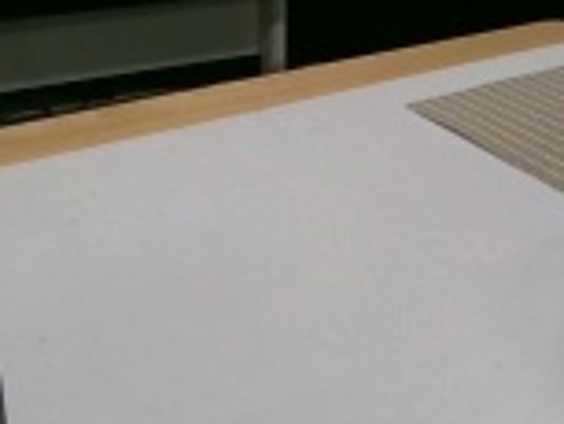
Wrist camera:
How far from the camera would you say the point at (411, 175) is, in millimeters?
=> 434 mm.
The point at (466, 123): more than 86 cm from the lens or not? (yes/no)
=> no
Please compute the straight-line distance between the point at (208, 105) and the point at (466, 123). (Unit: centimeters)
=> Around 16.4 cm.
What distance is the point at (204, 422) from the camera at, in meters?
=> Depth: 0.270 m.
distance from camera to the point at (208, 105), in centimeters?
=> About 52.2 cm.
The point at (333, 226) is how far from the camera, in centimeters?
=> It's 38.4 cm away.
